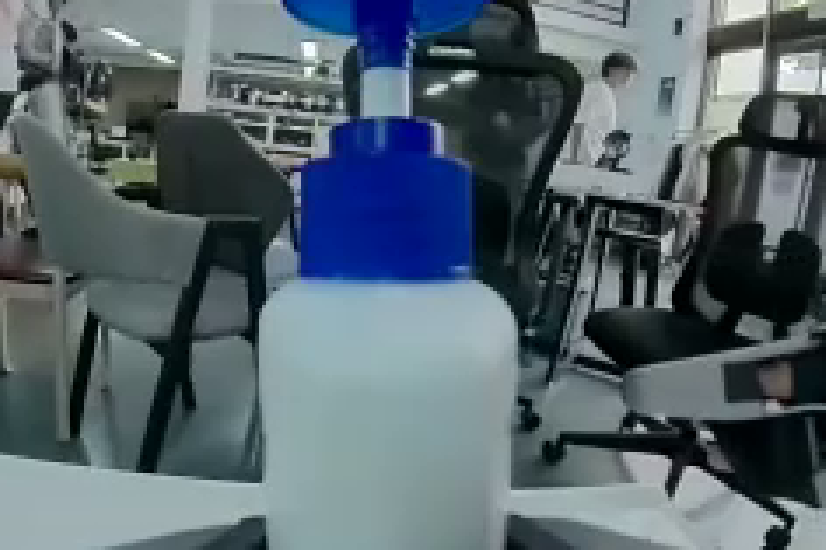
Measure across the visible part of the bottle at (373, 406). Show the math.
Real size ≈ 4.2 cm
Edges: (264, 406), (509, 406)
Size in the image = 509 - 264 = 245 px
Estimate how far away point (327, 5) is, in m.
0.096
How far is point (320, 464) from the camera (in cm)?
8.4
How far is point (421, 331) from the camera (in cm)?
8.4
